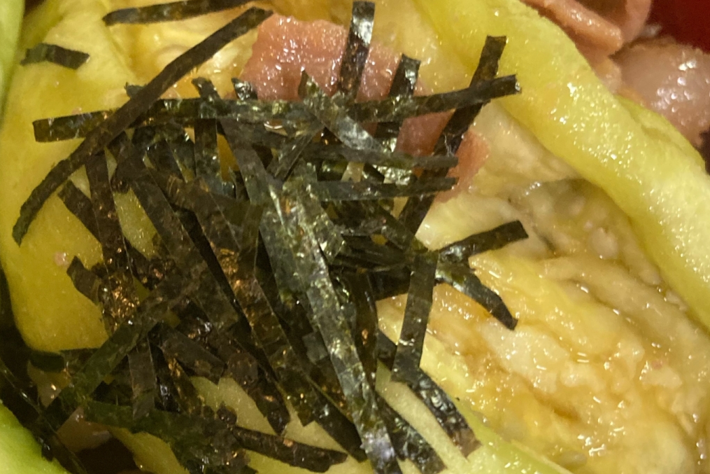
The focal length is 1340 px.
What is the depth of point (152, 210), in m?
0.14
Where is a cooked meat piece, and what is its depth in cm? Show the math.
Location: (324, 64)
Opposite edges: (257, 33), (486, 157)
Apparent span = sqrt((486 - 257)**2 + (157 - 33)**2) = 260 px
Actual span ~ 2.9 cm
Depth = focal length * actual span / apparent span = 1340 * 2.9 / 260 = 14.9 cm
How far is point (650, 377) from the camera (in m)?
0.15
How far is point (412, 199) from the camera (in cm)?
14.1
